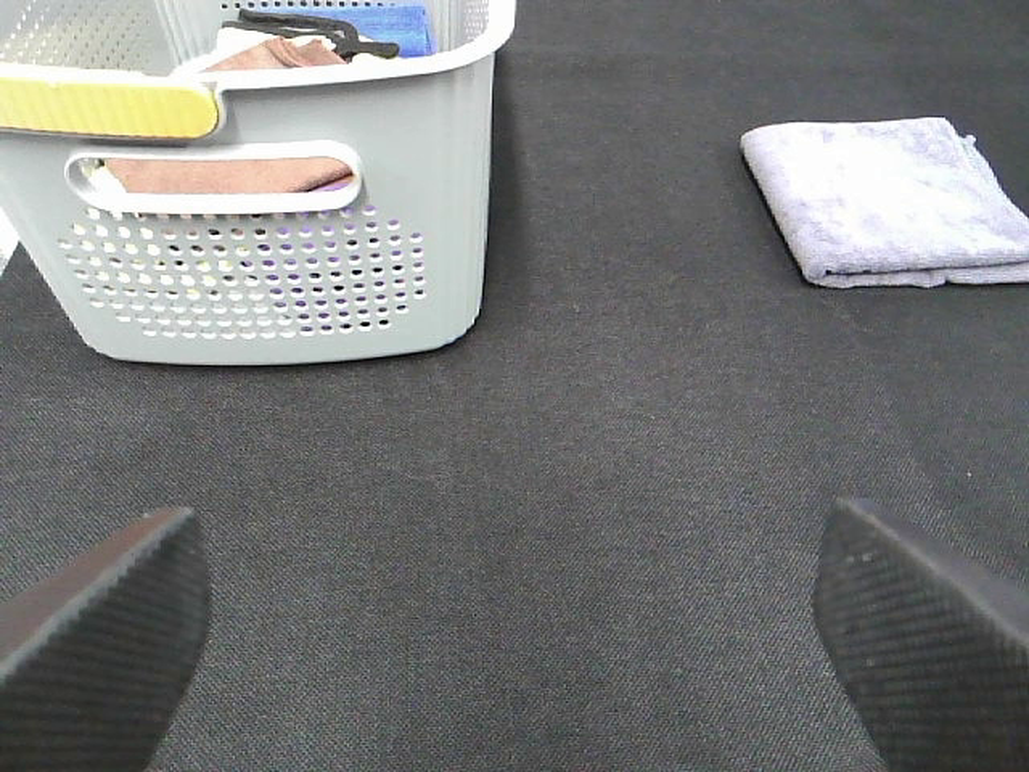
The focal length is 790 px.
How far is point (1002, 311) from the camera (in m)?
0.481
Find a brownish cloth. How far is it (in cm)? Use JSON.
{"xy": [227, 176], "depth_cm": 38.2}
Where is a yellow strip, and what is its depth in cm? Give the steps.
Location: (103, 106)
Edge pixels: (108, 136), (109, 83)
Apparent size = sqrt((109 - 108)^2 + (136 - 83)^2) = 53 px
Actual size ≈ 1.9 cm
Depth = focal length * actual size / apparent size = 790 * 1.9 / 53 = 28.3 cm
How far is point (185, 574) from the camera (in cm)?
10.4
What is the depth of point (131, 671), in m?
0.092
